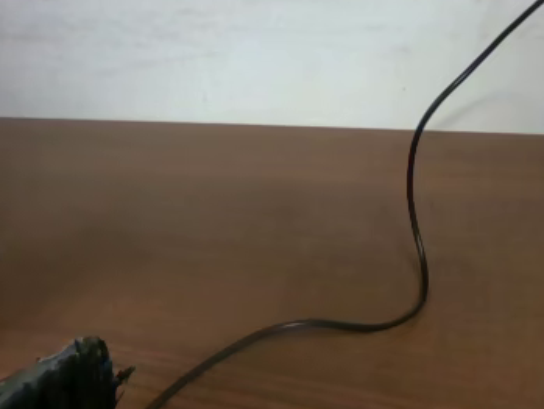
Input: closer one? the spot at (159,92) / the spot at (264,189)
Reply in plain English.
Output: The spot at (264,189), it seems.
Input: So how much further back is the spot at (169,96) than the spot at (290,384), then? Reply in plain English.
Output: About 39.6 cm further away.
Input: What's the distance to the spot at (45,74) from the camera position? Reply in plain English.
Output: Maybe 75.4 cm.
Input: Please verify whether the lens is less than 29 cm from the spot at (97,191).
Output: No.
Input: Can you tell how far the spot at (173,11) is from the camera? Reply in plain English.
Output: Somewhere near 63.8 cm.
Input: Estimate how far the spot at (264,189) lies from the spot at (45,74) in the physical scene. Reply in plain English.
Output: roughly 41.6 cm
